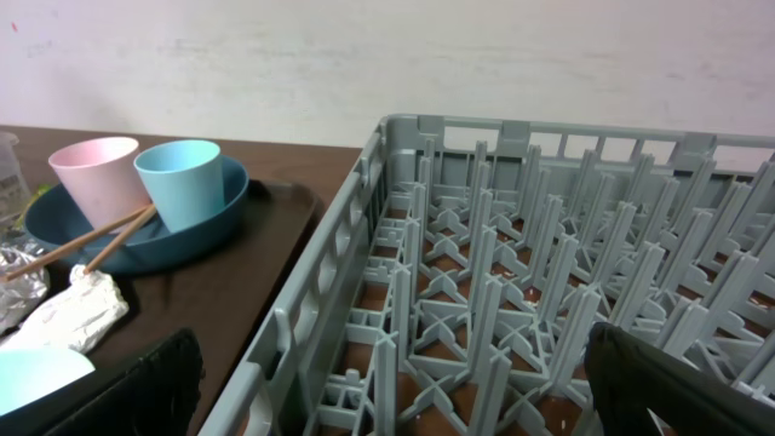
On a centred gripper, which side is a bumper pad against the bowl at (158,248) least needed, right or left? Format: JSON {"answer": "right"}
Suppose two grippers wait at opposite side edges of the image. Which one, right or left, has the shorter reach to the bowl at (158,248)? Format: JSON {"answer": "left"}
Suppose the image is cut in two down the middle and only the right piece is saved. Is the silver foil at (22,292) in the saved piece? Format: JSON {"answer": "no"}
